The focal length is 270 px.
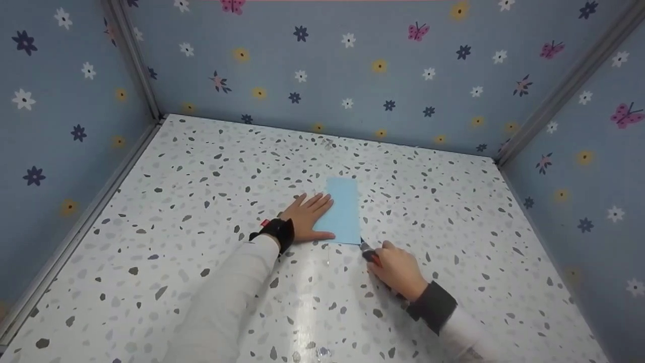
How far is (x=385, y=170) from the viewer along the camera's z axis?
32.47 inches

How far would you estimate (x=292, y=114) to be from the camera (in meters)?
0.856

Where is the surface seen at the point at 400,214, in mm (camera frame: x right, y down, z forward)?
(190, 79, 717)

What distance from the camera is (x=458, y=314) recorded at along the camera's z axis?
43.7cm

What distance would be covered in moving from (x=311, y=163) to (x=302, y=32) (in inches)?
13.59

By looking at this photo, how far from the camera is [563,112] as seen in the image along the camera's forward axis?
30.93 inches

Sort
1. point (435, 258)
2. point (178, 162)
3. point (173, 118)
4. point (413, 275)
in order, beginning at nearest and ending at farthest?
point (413, 275)
point (435, 258)
point (178, 162)
point (173, 118)

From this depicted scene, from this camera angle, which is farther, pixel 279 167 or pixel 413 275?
pixel 279 167

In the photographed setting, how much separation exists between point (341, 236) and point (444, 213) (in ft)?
1.046

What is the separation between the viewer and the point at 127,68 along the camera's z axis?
2.311ft

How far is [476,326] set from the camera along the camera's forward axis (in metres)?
0.432

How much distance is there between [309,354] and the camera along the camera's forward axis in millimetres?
472

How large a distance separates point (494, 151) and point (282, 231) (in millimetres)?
853

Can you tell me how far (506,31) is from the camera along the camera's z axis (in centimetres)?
68.0

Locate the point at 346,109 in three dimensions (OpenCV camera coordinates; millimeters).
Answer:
(53, -240, 845)

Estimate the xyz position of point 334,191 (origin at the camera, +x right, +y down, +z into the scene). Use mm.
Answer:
(13, 18, 728)

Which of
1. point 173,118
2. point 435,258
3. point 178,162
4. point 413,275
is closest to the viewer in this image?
point 413,275

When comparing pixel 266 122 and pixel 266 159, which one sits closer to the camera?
pixel 266 159

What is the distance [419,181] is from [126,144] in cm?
85.1

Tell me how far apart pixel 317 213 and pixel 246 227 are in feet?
0.557

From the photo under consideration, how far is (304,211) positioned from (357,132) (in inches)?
15.32

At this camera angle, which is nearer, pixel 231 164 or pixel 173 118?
pixel 231 164

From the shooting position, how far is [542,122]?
2.760ft
